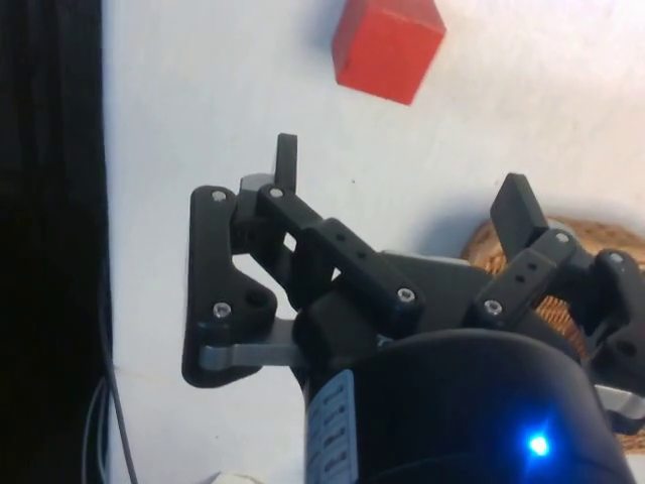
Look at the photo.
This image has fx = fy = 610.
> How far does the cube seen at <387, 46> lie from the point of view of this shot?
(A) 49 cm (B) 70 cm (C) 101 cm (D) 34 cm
(D)
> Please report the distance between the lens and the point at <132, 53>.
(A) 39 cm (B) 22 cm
(A)
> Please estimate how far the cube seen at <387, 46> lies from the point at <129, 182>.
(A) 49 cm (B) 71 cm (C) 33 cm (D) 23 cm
(D)
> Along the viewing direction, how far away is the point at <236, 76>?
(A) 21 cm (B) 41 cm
(B)
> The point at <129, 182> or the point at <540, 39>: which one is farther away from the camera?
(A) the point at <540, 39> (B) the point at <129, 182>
(B)
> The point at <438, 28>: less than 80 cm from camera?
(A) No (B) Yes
(B)
